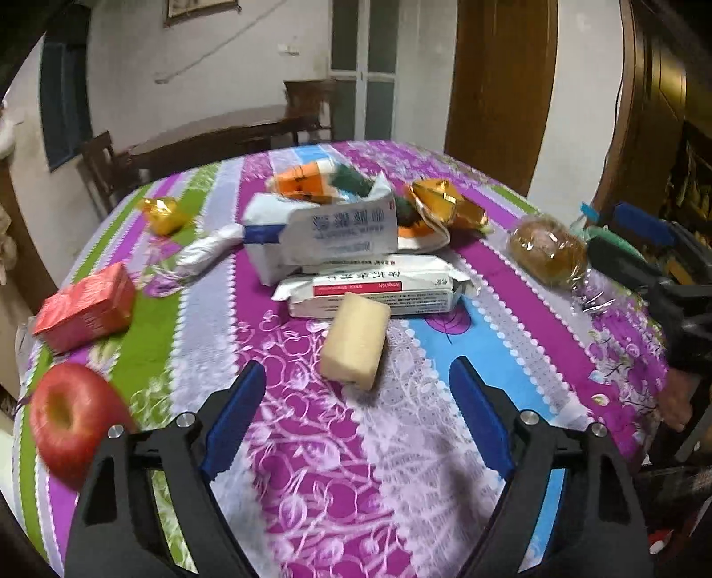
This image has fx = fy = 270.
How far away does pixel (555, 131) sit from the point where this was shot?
The distance between the lens and pixel (555, 131) is 1026 mm.

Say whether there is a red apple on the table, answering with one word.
Yes

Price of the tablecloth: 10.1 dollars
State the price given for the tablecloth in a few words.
10.1 dollars

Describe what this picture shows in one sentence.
A gripper's two blue-padded fingers reach over a table with a colourful striped, patterned cloth holding a pale block, an apple and several packaged items.

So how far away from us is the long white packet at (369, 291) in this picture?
In camera coordinates, the long white packet at (369, 291) has a depth of 180 mm.

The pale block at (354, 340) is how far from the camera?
Measured from the camera, the pale block at (354, 340) is 141 mm away.

